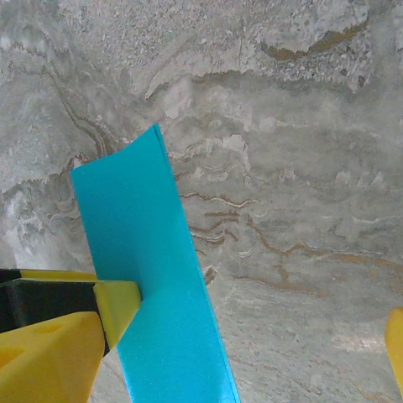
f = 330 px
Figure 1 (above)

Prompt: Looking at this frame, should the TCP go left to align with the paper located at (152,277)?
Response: yep

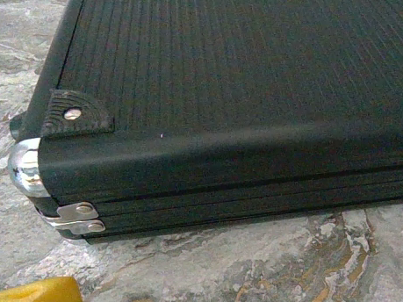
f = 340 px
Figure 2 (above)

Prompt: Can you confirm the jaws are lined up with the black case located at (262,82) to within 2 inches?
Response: yep

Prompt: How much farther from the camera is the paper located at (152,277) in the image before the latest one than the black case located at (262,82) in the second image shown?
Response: 1.8 inches

